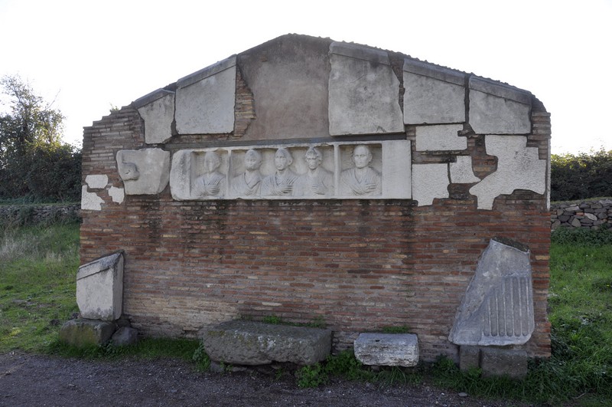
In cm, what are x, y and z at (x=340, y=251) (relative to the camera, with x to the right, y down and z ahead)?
(44, 60, 518)

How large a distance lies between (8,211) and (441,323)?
17481mm

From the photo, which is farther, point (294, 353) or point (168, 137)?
point (168, 137)

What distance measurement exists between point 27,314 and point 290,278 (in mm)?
5179

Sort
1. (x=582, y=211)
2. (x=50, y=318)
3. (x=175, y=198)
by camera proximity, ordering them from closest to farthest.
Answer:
(x=175, y=198), (x=50, y=318), (x=582, y=211)

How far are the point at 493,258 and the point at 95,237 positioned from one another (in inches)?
214

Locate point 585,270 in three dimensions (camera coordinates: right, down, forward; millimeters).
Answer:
(5892, 1419, 8656)

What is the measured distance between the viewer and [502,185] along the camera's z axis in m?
4.76

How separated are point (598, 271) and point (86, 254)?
962cm

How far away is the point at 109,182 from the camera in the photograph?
6.05 m

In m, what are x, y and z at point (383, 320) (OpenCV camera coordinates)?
(0.96, 1.43, 5.05)

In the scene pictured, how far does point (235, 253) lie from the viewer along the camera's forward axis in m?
5.57

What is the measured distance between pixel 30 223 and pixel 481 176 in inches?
665

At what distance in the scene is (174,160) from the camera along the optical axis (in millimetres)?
5789

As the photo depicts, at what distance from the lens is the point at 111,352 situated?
5559mm

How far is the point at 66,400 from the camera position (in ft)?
14.5

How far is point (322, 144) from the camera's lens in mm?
5258

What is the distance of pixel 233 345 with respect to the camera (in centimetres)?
483

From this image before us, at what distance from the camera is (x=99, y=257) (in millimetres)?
6035

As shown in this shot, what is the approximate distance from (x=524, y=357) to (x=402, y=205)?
6.93ft

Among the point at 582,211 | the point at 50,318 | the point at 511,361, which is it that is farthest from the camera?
the point at 582,211

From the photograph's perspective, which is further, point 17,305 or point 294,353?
point 17,305

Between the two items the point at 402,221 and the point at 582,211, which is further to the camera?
the point at 582,211
